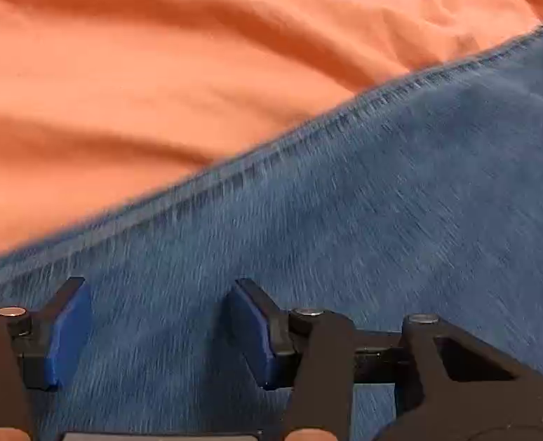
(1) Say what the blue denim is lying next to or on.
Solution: Orange fabric
(2) Distance from the point at (452, 99) to the jeans @ (402, 228)?
Solution: About 87 millimeters
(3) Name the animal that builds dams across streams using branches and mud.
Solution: Beaver
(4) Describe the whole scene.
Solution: A large piece of blue denim with a stitched edge fills much of the view, with wrinkled orange fabric beyond it. Parts of a dark gripper with blue pads on its fingers are visible along the bottom.
(5) How far from the camera would you say the point at (103, 33) is?
Solution: About 232 millimeters
(6) How far away does the jeans @ (402, 228) sit from the point where this was shot?
Solution: About 202 millimeters
(7) How far is the orange duvet @ (17, 12) from me, looking through this camera?
Solution: About 227 millimeters
